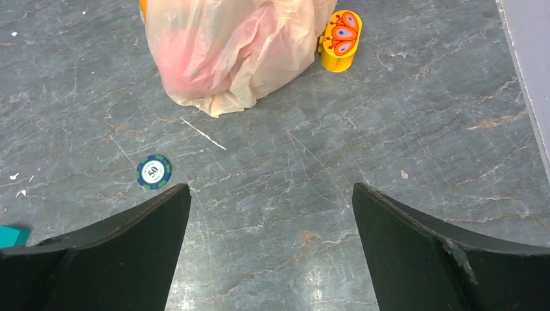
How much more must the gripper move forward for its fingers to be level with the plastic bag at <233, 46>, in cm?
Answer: 16.6
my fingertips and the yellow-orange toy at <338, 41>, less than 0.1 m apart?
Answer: No
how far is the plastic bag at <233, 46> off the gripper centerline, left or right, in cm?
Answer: 3.7 to the left
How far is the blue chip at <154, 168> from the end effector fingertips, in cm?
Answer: 21.7
